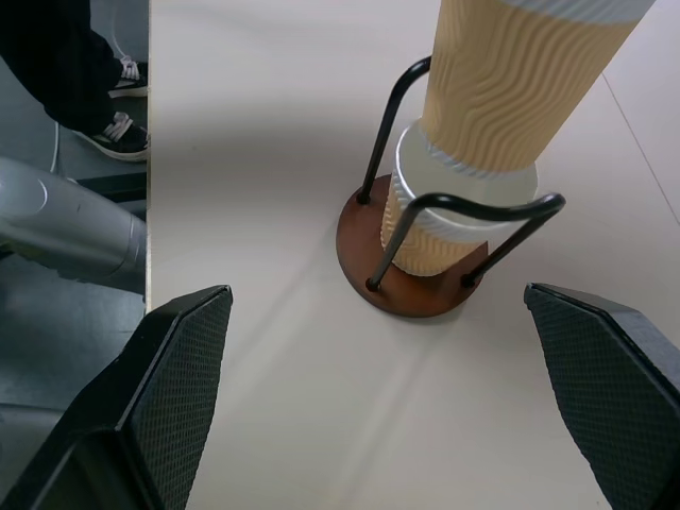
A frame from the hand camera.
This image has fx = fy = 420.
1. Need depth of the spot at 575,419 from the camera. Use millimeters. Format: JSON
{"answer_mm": 82}
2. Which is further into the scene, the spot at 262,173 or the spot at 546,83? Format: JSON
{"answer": "spot at 262,173"}
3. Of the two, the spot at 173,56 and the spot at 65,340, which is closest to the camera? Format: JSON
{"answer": "spot at 173,56"}
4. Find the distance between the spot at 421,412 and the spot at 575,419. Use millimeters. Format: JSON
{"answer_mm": 182}
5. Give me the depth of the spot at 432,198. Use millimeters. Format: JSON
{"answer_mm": 166}
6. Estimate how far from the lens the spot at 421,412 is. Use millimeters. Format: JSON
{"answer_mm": 253}
